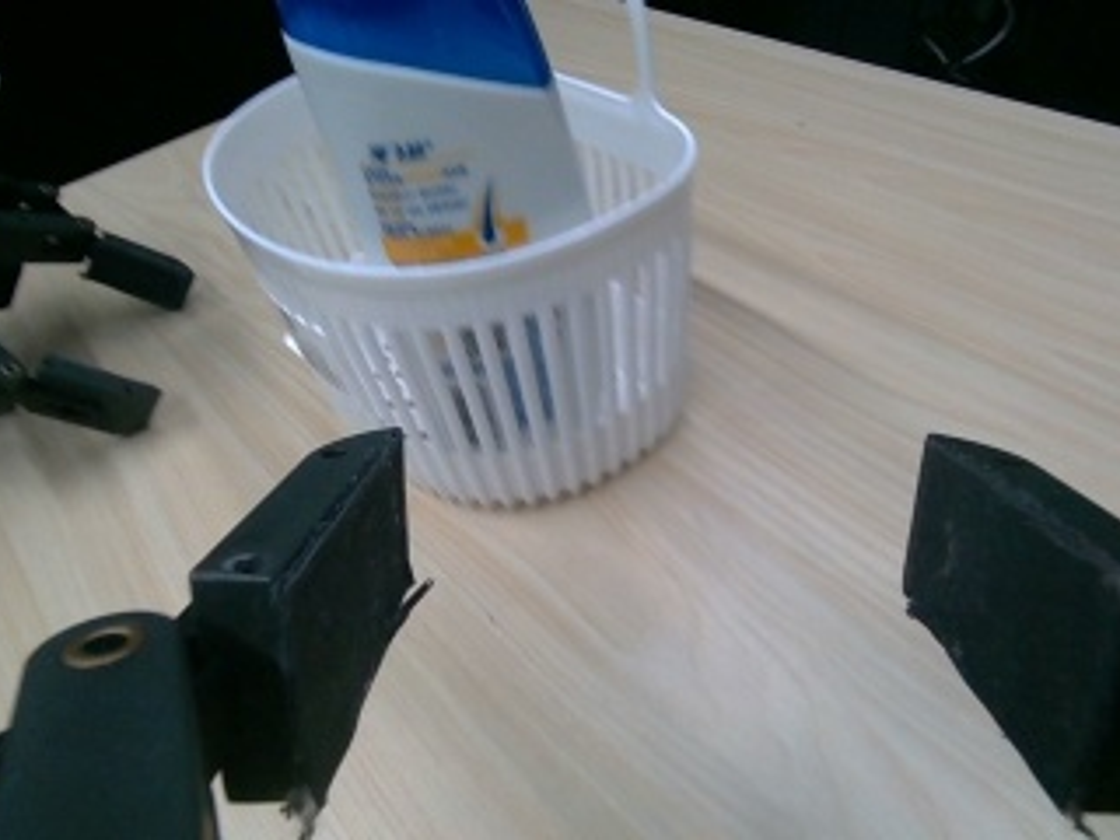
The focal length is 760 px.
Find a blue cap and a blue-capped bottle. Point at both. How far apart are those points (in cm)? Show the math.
Blue cap: pixel (474, 40), depth ≈ 15.7 cm
Blue-capped bottle: pixel (421, 71), depth ≈ 15.7 cm
Offset across the image ≈ 1.3 cm
Depth offset = 15.7 − 15.7 = 0.0 cm
Distance = √(offset across the image² + depth offset²) = √(1.3² + 0.0²) = 1.3 cm
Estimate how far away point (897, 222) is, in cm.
34.4
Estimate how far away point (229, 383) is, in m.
0.319
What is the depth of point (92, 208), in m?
0.438
